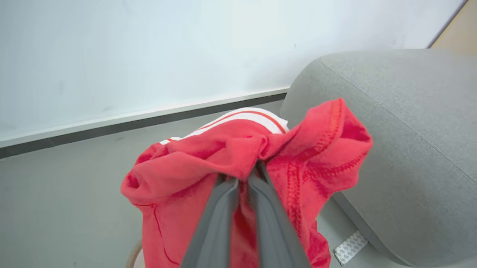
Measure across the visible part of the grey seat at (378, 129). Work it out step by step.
Physical size ≈ 54.5 cm
Endpoints: (378, 50), (378, 250)
Apparent size = 250 − 50 = 200 px
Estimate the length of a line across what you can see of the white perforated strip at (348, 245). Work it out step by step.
Physical size ≈ 4.6 cm
Endpoints: (344, 240), (355, 254)
Apparent size = √((355 − 344)² + (254 − 240)²) = 18 px
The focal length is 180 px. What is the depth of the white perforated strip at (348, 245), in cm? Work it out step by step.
Depth = focal length × physical size ÷ apparent size = 180 × 4.6 ÷ 18 = 46.0 cm
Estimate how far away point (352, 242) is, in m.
0.508
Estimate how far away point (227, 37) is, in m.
0.564
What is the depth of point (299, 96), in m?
0.543
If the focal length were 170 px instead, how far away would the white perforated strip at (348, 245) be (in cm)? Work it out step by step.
Depth = focal length × physical size ÷ apparent size = 170 × 4.6 ÷ 18 = 43.4 cm
